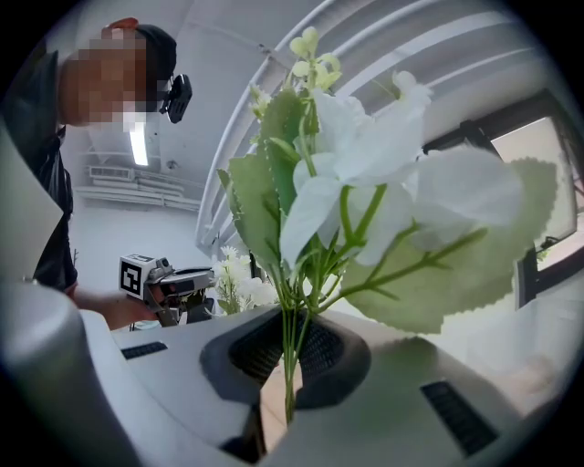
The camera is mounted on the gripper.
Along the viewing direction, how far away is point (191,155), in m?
1.467 m
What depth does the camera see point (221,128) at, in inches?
48.5 in
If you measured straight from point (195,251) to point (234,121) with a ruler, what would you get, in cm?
232.8 cm
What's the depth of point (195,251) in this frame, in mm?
2152 mm
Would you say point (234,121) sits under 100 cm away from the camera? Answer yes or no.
yes
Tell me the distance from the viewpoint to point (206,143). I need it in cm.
137.1 cm
